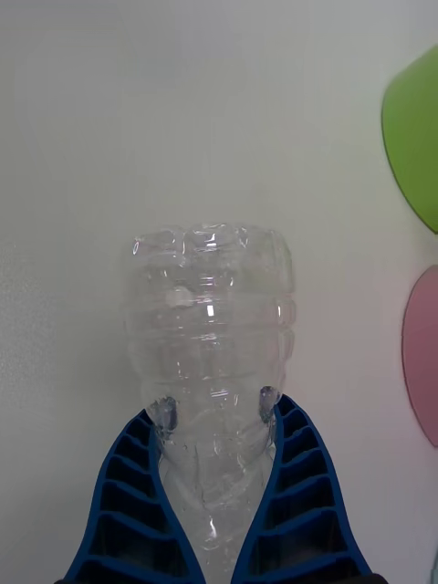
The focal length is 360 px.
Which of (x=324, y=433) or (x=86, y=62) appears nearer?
(x=86, y=62)

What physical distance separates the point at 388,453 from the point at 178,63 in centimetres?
25.2

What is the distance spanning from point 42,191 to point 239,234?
0.301ft

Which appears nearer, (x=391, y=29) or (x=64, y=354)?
(x=64, y=354)

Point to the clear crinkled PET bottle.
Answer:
(210, 319)

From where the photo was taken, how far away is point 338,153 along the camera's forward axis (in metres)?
0.235

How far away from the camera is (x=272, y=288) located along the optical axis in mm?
184

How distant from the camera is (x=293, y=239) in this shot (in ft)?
0.674

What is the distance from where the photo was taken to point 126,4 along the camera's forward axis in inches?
7.08

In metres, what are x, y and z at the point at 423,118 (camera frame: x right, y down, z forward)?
(0.138, -0.117, 0.234)

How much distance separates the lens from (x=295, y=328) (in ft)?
0.642

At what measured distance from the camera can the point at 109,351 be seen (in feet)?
0.492

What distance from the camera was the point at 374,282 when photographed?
0.231m

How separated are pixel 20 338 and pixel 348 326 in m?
0.172

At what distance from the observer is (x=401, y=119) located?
0.248m

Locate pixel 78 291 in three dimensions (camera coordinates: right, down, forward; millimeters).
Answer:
(-56, -1, 148)

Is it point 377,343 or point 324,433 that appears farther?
point 377,343

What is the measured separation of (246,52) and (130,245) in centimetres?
14.4
